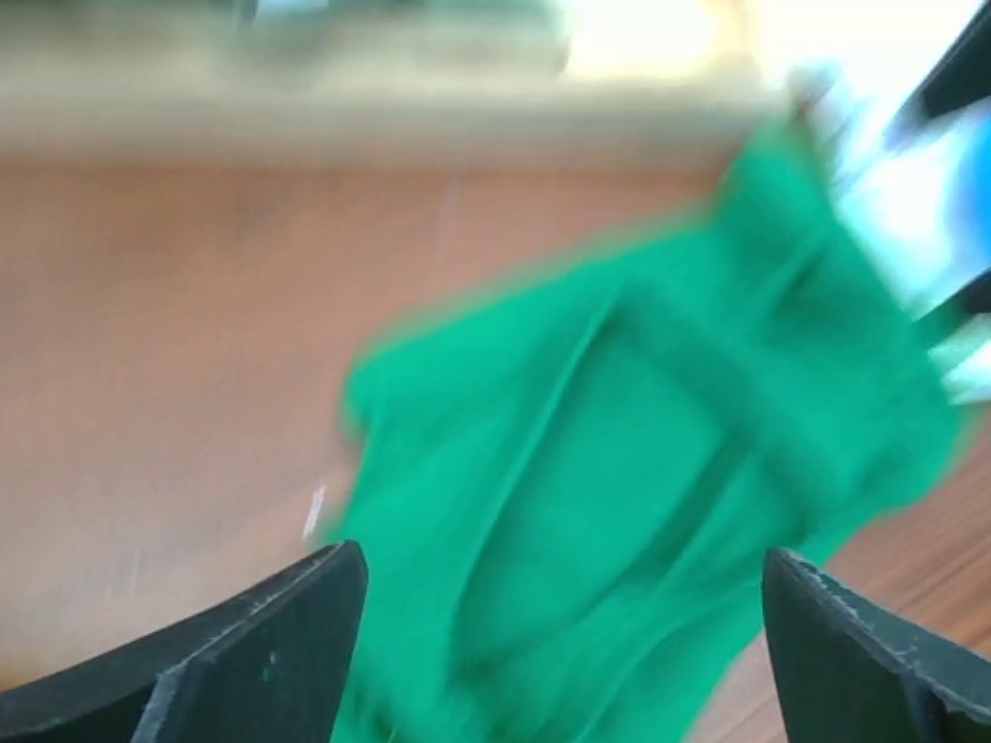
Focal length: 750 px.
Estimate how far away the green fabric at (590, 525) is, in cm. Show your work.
Physical size ≈ 21.3 cm
Edges: (460, 317), (702, 703)
Size in the image = √((702 - 460)² + (703 - 317)²) = 456 px
Depth = focal length · physical size / size in the image = 750 · 21.3 / 456 = 35.0 cm
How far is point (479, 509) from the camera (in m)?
0.296
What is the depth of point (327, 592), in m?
0.128
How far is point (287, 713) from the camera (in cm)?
11.1
